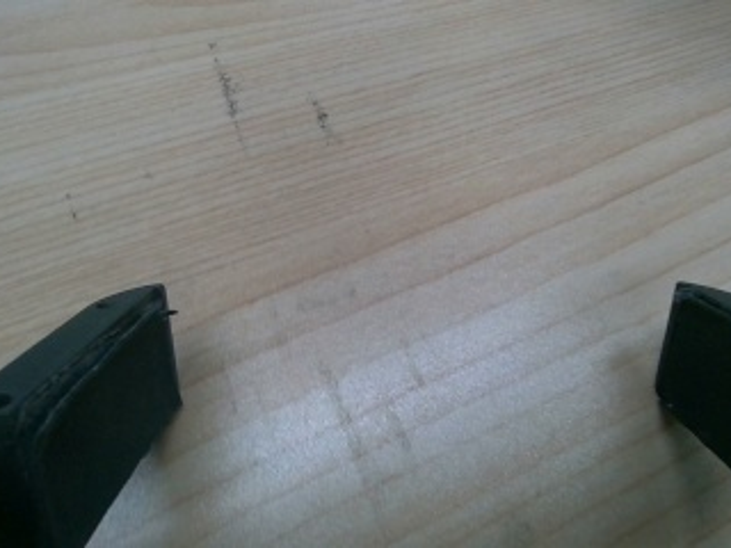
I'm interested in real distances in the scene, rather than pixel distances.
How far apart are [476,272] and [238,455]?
6.1cm

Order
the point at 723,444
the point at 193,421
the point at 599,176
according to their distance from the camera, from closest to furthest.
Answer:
the point at 723,444 < the point at 193,421 < the point at 599,176

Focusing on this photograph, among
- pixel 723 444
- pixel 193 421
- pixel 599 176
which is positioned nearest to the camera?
pixel 723 444

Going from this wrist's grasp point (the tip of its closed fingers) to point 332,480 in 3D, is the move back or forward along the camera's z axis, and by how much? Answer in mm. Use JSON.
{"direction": "back", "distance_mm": 22}

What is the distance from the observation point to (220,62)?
0.14m

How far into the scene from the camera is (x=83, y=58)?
0.454ft

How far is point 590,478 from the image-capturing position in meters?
0.09

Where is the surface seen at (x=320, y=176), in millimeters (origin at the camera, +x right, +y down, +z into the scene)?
(-11, -24, 121)

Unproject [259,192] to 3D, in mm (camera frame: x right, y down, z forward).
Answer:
(-25, -19, 119)

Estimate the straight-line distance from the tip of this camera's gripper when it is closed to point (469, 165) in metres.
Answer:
0.04

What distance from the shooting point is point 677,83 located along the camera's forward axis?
0.13 meters

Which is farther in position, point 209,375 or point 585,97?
point 585,97

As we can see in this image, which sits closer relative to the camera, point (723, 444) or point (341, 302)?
point (723, 444)

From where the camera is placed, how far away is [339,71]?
136mm

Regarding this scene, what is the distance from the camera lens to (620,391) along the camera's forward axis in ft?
0.32

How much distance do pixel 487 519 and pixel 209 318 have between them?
0.07 metres

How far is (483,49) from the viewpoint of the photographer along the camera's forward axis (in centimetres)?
14.0

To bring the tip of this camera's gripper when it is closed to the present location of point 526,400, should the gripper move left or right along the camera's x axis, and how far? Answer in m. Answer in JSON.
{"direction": "right", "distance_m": 0.022}

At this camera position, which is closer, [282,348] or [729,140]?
[282,348]

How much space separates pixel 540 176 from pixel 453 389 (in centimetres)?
5.7

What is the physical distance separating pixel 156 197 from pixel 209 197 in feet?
0.04

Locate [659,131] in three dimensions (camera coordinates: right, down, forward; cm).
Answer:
(7.5, -3.7, 12.7)

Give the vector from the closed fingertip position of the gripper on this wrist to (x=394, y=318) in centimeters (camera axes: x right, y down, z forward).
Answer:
(-0.3, 0.2, -0.9)

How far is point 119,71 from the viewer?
5.36 inches

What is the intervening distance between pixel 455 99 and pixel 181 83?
0.244ft

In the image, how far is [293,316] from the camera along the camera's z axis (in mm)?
105
